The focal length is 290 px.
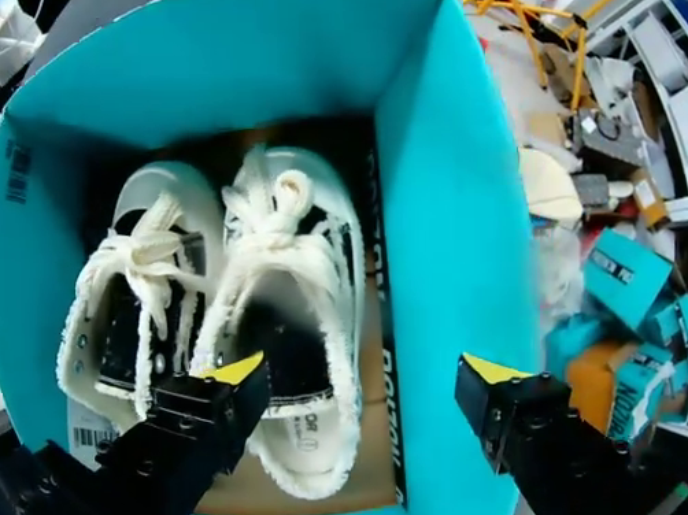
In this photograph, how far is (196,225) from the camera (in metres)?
0.183

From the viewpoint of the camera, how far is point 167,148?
225 mm

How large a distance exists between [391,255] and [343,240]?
45mm

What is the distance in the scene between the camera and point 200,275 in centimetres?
18.4

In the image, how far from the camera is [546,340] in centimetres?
93.4

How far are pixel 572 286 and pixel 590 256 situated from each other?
0.163 m

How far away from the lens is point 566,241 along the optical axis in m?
0.922

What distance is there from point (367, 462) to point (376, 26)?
33.4 cm

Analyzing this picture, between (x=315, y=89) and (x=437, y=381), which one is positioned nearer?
(x=437, y=381)

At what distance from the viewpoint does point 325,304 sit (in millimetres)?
151

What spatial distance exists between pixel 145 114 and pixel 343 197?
16.7 centimetres

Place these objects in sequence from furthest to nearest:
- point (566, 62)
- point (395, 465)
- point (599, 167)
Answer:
point (566, 62) → point (599, 167) → point (395, 465)

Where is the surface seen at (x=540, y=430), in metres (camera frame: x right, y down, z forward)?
(0.049, 0.045, 0.052)

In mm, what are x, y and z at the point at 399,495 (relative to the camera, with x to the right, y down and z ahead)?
(51, 242, 218)

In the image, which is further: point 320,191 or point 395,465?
point 395,465

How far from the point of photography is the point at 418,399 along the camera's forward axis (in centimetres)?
17.5

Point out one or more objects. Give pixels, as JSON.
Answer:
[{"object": "shoes", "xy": [235, 323]}]

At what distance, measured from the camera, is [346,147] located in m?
0.234
